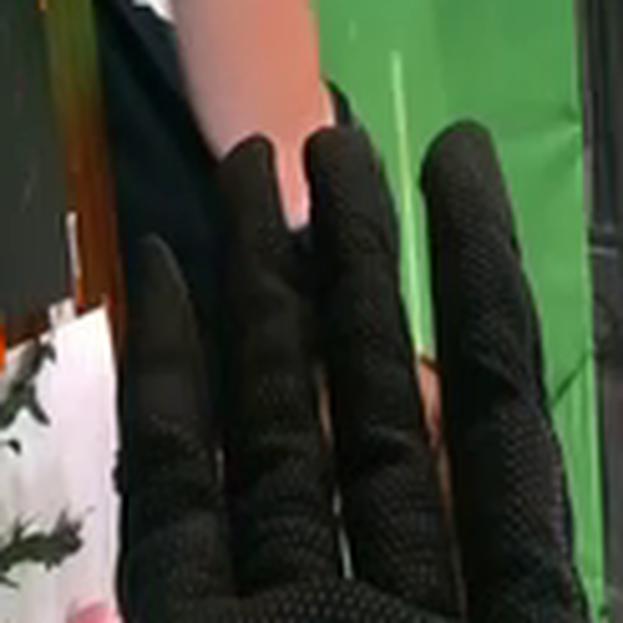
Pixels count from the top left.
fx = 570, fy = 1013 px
[request] Which object has the greater depth, the surface at (53, 260) or the surface at (407, 134)?
[reply] the surface at (407, 134)
[request] Depth of the surface at (68, 534) from the viewer?
[reply] 33.2 centimetres
[request] When you look at this picture and think about how far things are from the camera, which would you say is nearer, the surface at (37, 326) or the surface at (585, 488)?
[reply] the surface at (37, 326)
